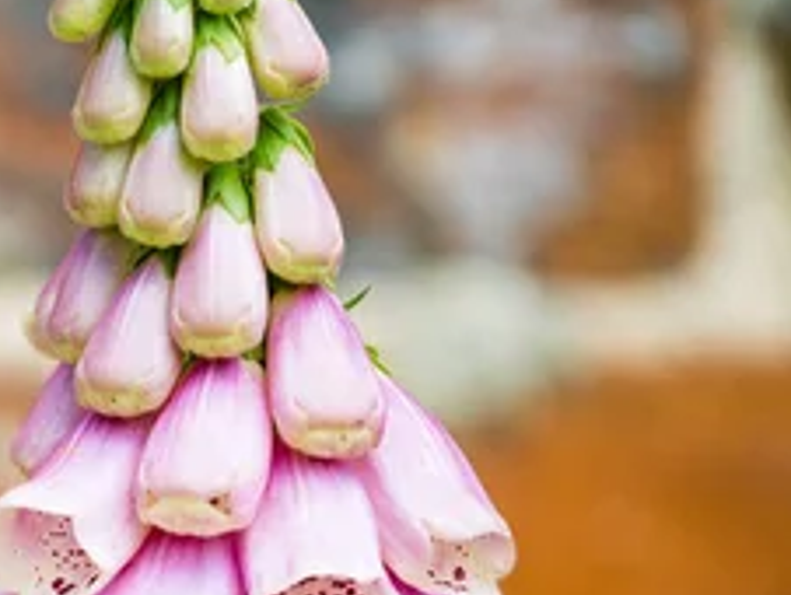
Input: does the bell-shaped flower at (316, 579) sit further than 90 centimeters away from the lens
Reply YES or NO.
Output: NO.
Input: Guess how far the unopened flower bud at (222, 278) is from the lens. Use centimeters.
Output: 58.5 centimeters.
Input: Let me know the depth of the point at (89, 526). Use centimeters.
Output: 59.7 centimeters.
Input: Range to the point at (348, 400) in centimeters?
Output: 59.0 centimeters.
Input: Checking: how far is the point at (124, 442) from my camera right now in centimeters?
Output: 60.7 centimeters.
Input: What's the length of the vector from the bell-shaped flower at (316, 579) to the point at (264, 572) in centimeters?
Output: 0.9 centimeters.
